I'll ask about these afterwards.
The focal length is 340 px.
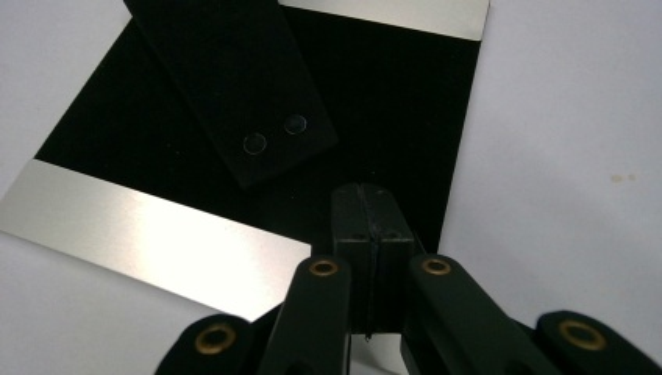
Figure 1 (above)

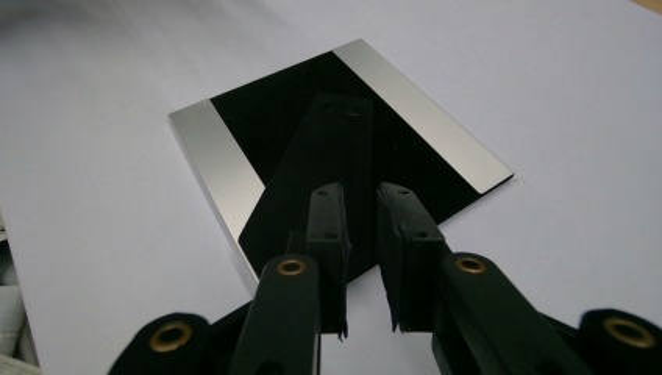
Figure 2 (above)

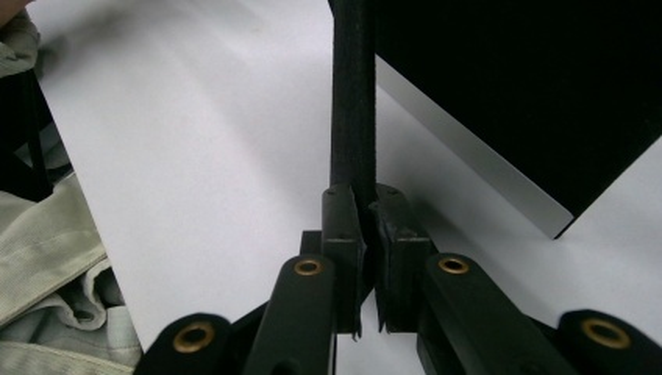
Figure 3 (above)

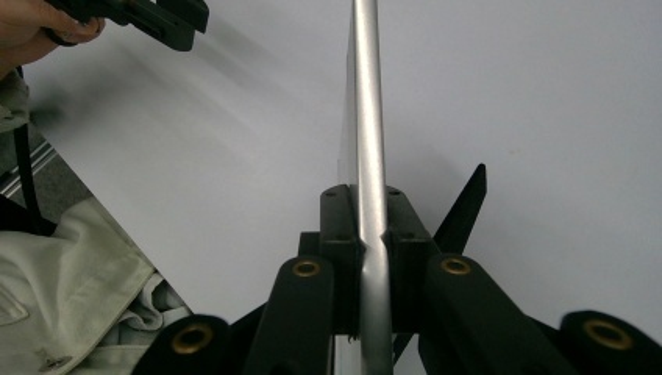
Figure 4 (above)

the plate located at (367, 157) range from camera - 8.6 cm
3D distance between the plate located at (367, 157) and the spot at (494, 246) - 19.5 cm
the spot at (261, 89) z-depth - 32.0 cm
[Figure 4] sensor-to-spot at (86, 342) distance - 25.2 cm
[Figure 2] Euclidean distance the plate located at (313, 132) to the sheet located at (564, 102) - 18.4 cm
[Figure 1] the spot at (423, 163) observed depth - 12.6 cm
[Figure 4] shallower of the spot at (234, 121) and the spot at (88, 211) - the spot at (234, 121)
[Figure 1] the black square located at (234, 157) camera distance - 11.1 cm
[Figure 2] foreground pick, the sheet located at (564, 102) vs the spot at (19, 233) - the spot at (19, 233)
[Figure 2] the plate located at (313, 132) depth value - 22.2 cm
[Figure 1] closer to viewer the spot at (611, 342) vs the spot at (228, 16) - the spot at (611, 342)
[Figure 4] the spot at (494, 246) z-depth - 24.2 cm
